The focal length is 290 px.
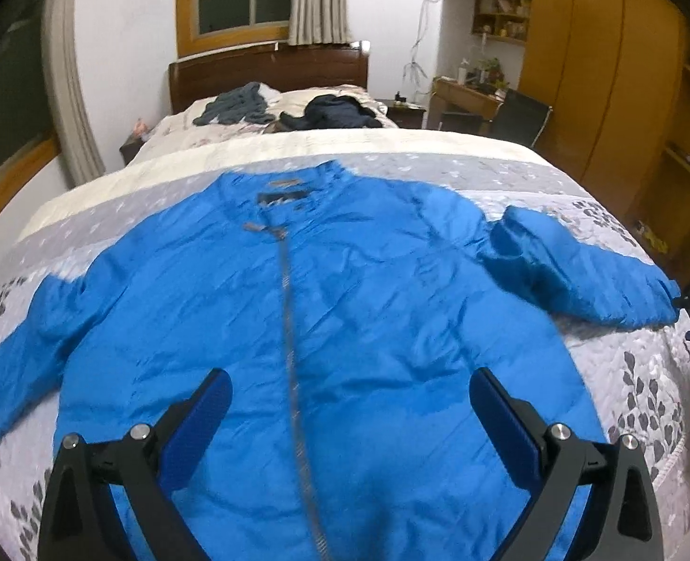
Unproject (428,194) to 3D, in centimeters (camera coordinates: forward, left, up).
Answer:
(34.7, -10.5, 11.0)

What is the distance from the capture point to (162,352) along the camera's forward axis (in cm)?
19.7

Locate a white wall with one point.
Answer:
[123, 43]

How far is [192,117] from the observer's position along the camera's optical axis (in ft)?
5.669

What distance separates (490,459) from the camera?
138mm

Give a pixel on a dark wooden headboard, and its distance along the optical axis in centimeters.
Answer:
(270,77), 202.7 centimeters

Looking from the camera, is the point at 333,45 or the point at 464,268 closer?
the point at 464,268

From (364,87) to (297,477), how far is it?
2826mm

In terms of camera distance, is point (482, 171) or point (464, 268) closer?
point (464, 268)

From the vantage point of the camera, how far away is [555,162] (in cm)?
127.4

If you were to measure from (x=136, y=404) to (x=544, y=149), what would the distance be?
2.011m

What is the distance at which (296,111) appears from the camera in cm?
177.5

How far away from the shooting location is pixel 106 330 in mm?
201

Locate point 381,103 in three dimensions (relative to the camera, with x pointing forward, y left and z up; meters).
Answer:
(2.191, -0.306, 1.551)

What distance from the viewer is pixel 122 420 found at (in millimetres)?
151

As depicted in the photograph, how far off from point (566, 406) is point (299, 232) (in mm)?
305

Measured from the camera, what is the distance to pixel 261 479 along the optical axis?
13.8 cm

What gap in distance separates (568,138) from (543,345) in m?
1.672

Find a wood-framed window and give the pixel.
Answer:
[236,10]

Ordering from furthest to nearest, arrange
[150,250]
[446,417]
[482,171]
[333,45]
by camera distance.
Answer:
[333,45] > [482,171] > [150,250] > [446,417]
